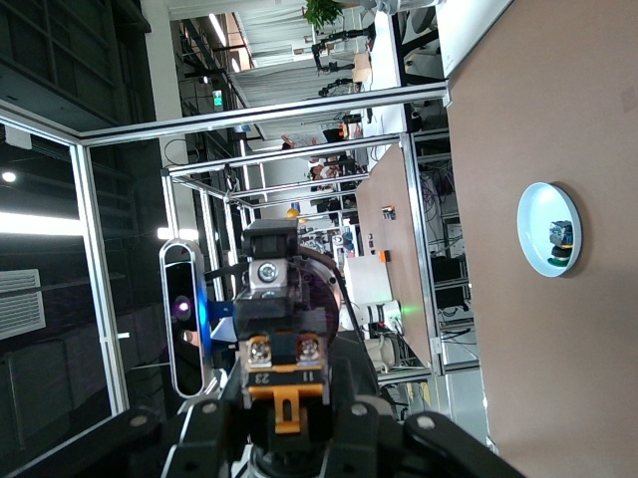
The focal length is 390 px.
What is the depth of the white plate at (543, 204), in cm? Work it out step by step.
Actual size ~ 17.7 cm
Edge pixels: (549, 184), (549, 276)
Size in the image = 276 - 184 = 92 px
Distance from the camera = focal length * actual size / size in the image = 390 * 17.7 / 92 = 75.0 cm
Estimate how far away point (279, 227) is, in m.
0.152
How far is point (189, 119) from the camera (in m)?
1.204
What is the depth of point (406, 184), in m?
1.946
